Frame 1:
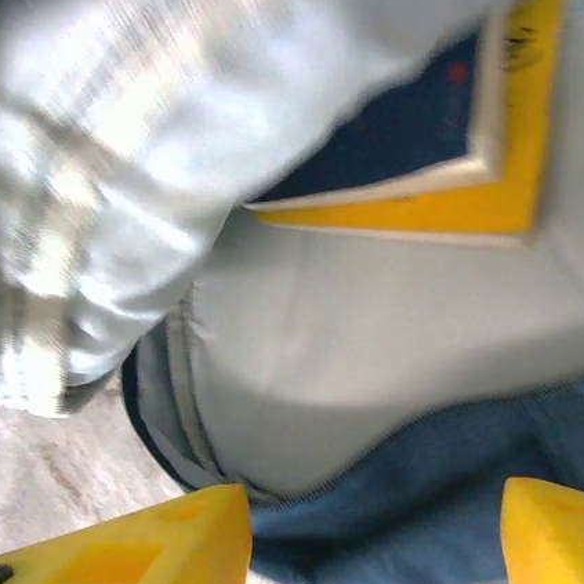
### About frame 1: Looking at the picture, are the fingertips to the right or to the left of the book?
left

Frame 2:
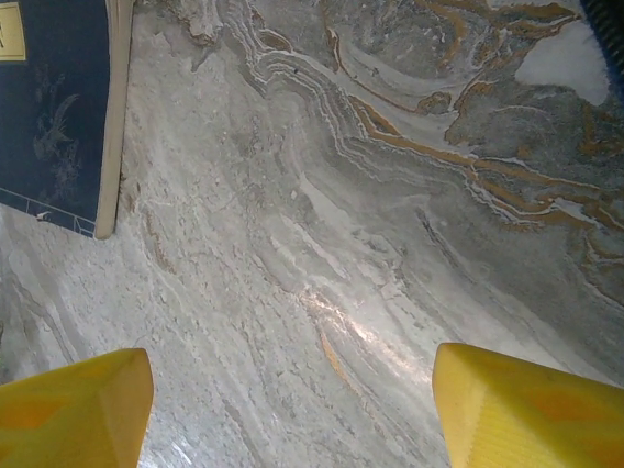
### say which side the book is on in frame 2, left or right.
left

